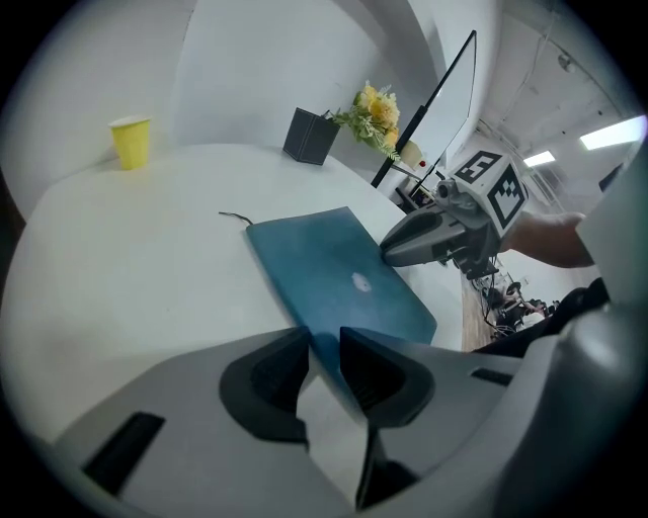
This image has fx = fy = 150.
more remote of pixel 338,173 and pixel 216,253: pixel 338,173
camera proximity pixel 393,318 vs pixel 350,211: pixel 393,318
camera distance difference pixel 350,113 vs pixel 338,292: 0.146 metres
viewer distance to pixel 381,305: 0.144 metres
